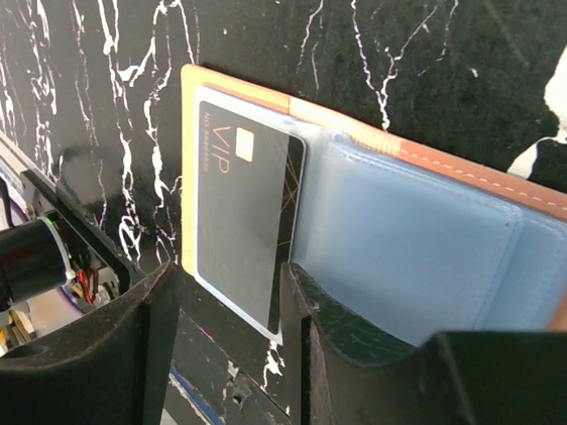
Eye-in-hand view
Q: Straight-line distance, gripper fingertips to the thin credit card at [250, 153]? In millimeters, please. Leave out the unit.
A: 43
